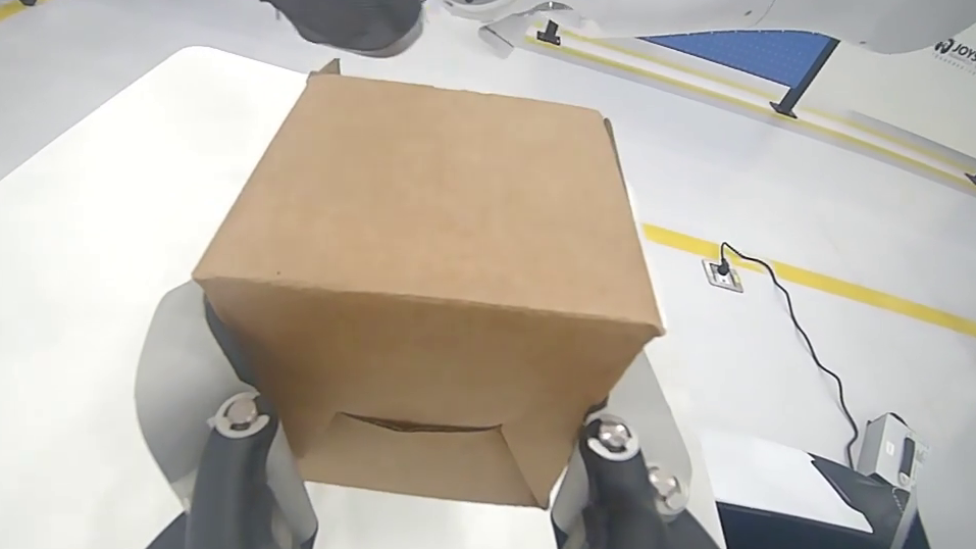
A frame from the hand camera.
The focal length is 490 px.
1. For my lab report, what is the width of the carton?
8.1 centimeters
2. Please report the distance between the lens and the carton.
8.7 centimeters
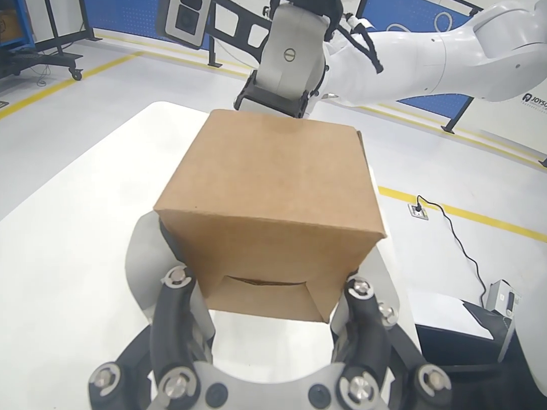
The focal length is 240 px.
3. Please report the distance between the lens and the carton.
8.9 centimeters
